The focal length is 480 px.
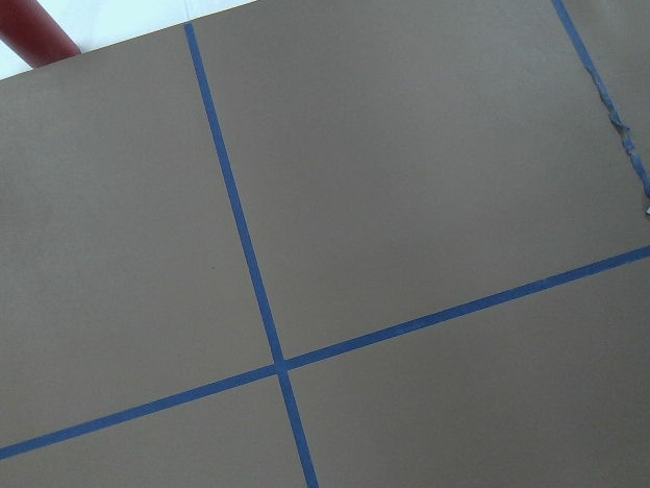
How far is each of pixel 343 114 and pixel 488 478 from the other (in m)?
0.38

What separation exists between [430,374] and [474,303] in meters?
0.08

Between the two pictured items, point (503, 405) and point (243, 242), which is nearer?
point (503, 405)

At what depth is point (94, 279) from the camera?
49.1 centimetres

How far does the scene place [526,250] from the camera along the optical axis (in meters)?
0.48

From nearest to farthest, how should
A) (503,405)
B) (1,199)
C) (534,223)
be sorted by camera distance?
(503,405) < (534,223) < (1,199)

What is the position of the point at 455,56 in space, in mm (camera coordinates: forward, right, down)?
(527, 142, -203)

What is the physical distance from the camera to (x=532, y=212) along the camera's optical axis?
48.4cm

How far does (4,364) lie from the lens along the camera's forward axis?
0.48m

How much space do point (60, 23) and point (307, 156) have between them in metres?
0.37

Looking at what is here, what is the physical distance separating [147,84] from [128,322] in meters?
0.26

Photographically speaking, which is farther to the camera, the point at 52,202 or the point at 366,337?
the point at 52,202

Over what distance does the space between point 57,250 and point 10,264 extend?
1.99 inches

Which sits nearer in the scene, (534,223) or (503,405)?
(503,405)

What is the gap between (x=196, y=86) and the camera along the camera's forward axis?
534 mm

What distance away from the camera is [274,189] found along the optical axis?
1.650 ft

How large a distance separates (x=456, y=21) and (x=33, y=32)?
479 mm

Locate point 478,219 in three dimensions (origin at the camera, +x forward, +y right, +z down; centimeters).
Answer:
(48.5, 15.4, -2.5)

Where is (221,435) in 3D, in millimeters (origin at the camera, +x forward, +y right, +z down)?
(452, -97, 179)

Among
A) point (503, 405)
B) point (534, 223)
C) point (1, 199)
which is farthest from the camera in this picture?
point (1, 199)

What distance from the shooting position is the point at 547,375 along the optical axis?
449 mm

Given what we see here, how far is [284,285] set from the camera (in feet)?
1.57

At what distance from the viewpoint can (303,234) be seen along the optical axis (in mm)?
491
